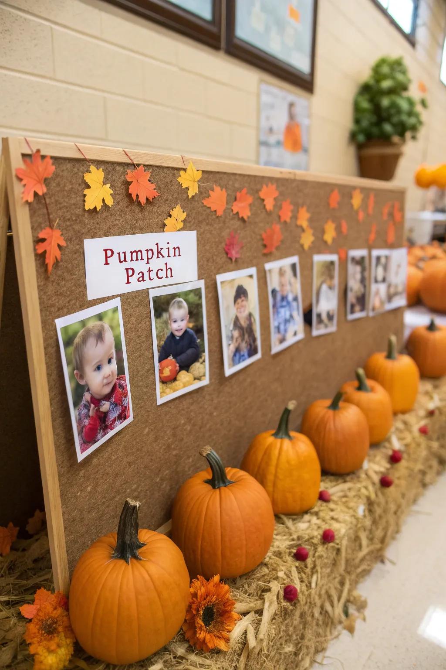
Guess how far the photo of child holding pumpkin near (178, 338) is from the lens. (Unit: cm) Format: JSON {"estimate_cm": 108.8}
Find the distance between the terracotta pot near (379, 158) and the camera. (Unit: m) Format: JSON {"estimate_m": 2.854}
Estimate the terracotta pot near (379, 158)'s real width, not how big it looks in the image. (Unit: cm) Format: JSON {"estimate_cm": 23.9}
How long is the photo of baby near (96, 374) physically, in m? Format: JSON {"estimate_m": 0.208}
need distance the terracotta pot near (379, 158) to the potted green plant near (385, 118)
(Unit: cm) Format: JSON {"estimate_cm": 17.7}
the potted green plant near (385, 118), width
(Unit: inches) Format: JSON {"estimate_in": 11.9}
